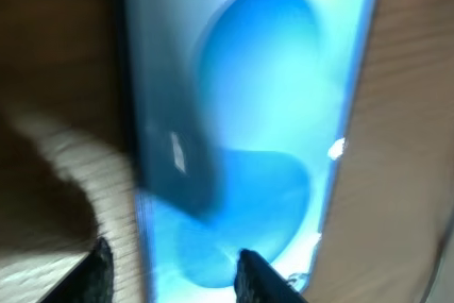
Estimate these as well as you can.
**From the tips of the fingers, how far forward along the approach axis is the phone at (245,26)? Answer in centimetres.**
1.7 cm

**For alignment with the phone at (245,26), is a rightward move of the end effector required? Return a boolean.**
True

